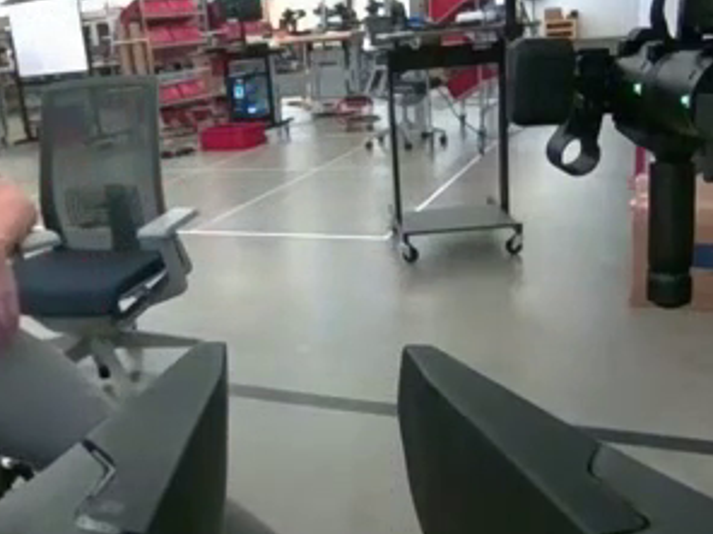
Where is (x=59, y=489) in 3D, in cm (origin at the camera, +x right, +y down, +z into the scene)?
(-2.5, 1.9, 6.3)

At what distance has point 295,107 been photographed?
4.596m

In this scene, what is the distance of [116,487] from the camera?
0.210 feet

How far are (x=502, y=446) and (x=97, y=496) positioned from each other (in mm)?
38

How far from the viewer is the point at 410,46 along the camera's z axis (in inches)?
115.62

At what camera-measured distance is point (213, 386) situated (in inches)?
3.51

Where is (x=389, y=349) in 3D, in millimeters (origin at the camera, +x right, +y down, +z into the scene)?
(83, 236, 2268)

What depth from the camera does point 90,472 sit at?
6.6 cm

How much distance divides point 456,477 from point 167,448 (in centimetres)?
3.2

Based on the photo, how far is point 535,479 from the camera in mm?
71

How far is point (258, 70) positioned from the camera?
440.3cm

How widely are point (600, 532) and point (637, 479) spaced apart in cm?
1.1

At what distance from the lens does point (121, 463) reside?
0.069m

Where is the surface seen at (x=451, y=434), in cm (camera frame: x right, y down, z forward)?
(1.0, 1.8, 8.8)

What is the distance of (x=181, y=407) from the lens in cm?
8.2
